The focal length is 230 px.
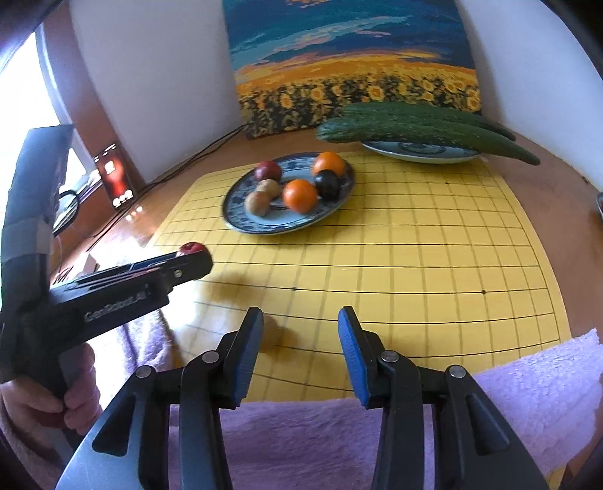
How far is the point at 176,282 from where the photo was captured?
133 millimetres

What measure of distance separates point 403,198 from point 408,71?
30.2 cm

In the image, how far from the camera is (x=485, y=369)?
0.306 feet

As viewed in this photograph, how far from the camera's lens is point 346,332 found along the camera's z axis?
0.099 meters

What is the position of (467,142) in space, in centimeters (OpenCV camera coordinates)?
(17.8, -11.9, 18.2)

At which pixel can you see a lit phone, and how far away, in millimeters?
[117, 178], 396 millimeters

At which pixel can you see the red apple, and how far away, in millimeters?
(191,247), 169 millimeters

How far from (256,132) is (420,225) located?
1.283 feet

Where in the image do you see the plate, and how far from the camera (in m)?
[240,222], 0.227 m

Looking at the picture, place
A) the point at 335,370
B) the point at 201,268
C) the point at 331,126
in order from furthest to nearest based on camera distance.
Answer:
the point at 331,126
the point at 201,268
the point at 335,370

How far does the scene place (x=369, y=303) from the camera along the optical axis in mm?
147

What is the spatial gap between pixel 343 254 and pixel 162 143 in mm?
536

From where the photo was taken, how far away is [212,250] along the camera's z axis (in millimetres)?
223

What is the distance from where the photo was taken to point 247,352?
8.3cm

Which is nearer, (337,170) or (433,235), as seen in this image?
(433,235)

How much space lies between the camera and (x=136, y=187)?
44.5 cm

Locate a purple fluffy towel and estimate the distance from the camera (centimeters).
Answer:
(301,434), 8.9 centimeters

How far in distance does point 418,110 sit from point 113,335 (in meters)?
0.454

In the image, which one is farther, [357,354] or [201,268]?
[201,268]

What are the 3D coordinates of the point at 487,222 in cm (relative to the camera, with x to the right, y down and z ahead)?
(16.9, -2.8, 16.1)

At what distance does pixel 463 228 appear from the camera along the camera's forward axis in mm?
165
